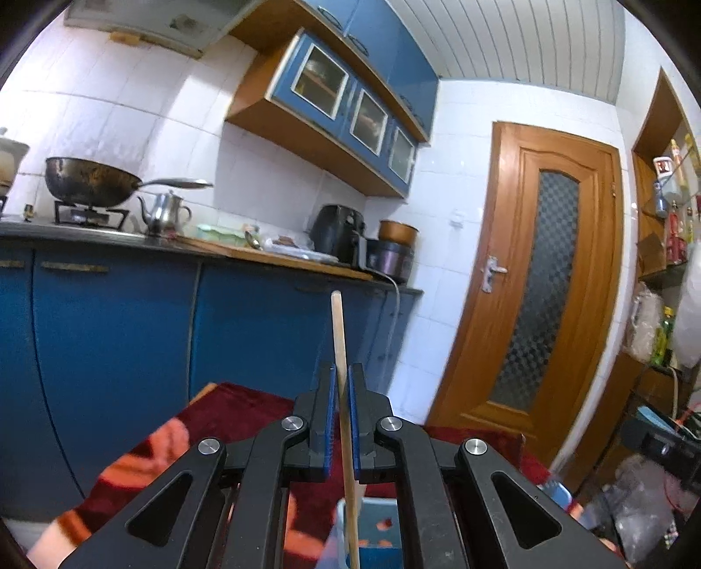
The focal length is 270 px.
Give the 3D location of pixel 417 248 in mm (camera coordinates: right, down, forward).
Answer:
(429, -304, 1544)

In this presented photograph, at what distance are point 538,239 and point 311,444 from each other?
4.796ft

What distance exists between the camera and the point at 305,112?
80.8cm

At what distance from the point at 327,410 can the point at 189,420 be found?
11.29 inches

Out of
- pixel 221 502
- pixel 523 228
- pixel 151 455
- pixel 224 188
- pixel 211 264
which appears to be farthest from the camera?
pixel 523 228

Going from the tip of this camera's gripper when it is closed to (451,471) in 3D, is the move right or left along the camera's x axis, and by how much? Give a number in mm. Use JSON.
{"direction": "right", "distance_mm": 31}

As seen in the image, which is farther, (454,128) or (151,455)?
(454,128)

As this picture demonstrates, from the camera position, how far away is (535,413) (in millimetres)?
1075

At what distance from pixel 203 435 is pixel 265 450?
0.268 metres

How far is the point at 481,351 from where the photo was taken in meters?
1.236

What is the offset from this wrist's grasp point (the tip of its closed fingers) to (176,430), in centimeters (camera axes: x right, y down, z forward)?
(-19.7, 11.8, 11.5)

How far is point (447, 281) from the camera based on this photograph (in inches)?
56.58

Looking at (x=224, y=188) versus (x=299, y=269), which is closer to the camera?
(x=299, y=269)

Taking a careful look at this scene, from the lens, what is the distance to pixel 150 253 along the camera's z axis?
0.417 m

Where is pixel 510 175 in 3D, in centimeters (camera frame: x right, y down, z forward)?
(88.5, -66.4, 113.9)

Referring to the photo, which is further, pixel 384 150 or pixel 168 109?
pixel 384 150

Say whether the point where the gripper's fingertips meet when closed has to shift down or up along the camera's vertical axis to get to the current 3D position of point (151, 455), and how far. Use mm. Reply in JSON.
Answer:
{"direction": "down", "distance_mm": 125}

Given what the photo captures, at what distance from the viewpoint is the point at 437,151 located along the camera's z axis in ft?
4.763

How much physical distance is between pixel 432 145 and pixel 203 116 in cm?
134.7

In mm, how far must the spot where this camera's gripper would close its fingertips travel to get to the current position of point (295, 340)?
711

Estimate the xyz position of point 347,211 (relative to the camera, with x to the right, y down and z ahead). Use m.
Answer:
(0.011, -0.393, 1.163)

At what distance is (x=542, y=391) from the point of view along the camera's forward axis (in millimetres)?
1066

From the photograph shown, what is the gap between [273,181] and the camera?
1.151 m

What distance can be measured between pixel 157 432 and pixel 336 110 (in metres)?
1.168

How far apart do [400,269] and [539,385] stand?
982 millimetres

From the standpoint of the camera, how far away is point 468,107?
51.39 inches

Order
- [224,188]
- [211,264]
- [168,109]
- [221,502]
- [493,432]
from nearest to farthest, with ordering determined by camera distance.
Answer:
[221,502] < [493,432] < [211,264] < [168,109] < [224,188]
